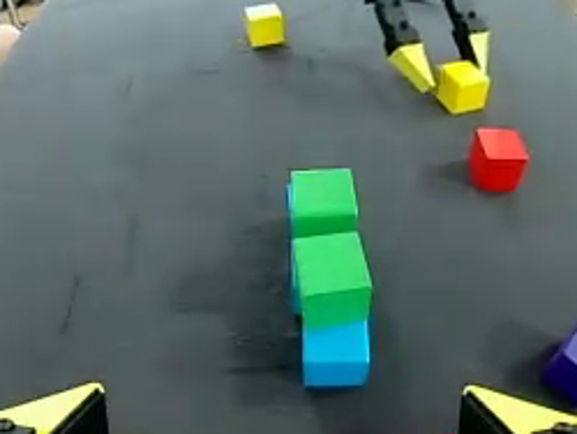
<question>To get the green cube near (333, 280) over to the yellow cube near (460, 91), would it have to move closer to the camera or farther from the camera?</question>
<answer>farther</answer>
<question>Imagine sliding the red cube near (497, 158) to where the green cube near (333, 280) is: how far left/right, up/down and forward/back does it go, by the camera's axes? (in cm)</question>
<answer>11.6 left, 6.4 down, 8.6 back</answer>
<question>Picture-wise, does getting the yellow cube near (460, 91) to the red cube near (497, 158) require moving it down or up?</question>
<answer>down</answer>
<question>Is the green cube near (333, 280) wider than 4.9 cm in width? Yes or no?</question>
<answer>No.</answer>
